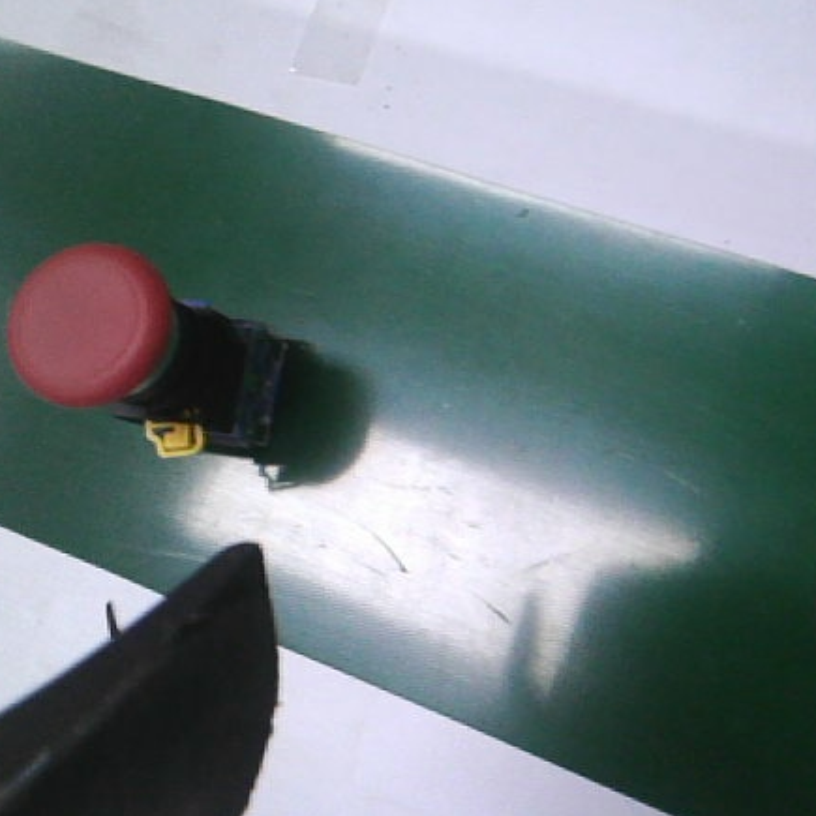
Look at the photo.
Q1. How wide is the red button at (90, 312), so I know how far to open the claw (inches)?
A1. 1.4 in

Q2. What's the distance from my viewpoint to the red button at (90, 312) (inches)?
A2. 7.9 in

